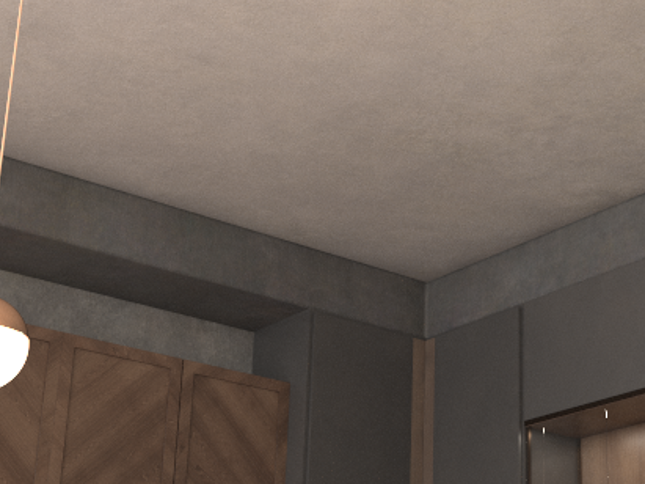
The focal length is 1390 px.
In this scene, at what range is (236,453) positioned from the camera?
624 centimetres

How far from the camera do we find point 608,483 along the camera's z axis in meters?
6.08

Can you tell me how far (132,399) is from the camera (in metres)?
6.03

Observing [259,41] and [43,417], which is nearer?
[259,41]

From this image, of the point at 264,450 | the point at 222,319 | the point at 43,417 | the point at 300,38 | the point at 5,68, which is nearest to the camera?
the point at 300,38

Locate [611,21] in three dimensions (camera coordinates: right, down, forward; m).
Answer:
(0.97, -0.74, 4.61)

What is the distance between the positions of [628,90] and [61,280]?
2718mm

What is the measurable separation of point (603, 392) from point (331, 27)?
204 cm

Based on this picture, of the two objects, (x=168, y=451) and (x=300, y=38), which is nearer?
(x=300, y=38)

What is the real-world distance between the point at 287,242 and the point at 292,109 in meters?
1.34

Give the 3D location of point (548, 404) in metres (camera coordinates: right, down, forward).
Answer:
(1.00, 0.72, 6.03)

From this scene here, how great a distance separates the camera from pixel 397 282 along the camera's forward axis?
22.6 ft

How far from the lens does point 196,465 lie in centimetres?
611

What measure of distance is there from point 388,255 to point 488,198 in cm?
83

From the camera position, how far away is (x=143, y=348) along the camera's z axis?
6.53 meters

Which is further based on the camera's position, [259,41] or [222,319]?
[222,319]

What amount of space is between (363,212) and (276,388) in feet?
3.06

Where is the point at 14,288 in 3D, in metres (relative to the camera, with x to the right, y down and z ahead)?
(-1.34, 0.21, 6.25)

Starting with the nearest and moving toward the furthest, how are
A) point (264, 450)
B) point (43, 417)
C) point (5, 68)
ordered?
1. point (5, 68)
2. point (43, 417)
3. point (264, 450)

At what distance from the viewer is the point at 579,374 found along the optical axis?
19.4ft

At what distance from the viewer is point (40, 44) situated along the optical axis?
196 inches

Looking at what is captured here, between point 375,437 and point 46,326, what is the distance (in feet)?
5.18

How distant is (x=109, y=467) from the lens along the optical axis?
5.87m
